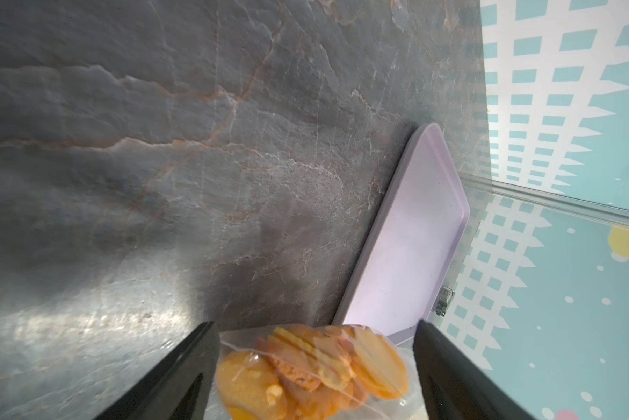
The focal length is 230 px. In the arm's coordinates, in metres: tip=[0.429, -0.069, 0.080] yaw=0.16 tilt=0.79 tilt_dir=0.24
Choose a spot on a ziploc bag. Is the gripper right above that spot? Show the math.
Ziploc bag: pixel (290, 372)
Going straight down, the gripper lands at: (236, 264)
Offset right in the image ≈ 0.005 m
Offset up in the image ≈ -0.052 m
Image right, in the arm's axes = (cos(yaw), sin(yaw)) = (cos(0.16), sin(0.16)) = (0.987, 0.159)
Image up, in the arm's axes = (-sin(yaw), cos(yaw)) = (-0.159, 0.987)
Move = offset right · image right + offset up · image up = 0.005 · (0.987, 0.159) + (-0.052) · (-0.159, 0.987) = (0.013, -0.051) m
Goal = tip + move = (0.429, -0.069) + (0.013, -0.051) = (0.442, -0.120) m
Length of the move = √(0.013² + (-0.051)²) = 0.053 m
Lined up (within 0.02 m)? 0.053 ≥ 0.02, so no
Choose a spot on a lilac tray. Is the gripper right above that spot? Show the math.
Lilac tray: pixel (391, 293)
Going straight down, the gripper lands at: (236, 264)
Offset right in the image ≈ 0.213 m
Offset up in the image ≈ -0.160 m
Image right, in the arm's axes = (cos(yaw), sin(yaw)) = (cos(0.16), sin(0.16)) = (0.987, 0.159)
Image up, in the arm's axes = (-sin(yaw), cos(yaw)) = (-0.159, 0.987)
Move = offset right · image right + offset up · image up = 0.213 · (0.987, 0.159) + (-0.160) · (-0.159, 0.987) = (0.236, -0.124) m
Goal = tip + move = (0.429, -0.069) + (0.236, -0.124) = (0.665, -0.193) m
Length of the move = √(0.236² + (-0.124)²) = 0.267 m
Lined up (within 0.02 m)? 0.267 ≥ 0.02, so no
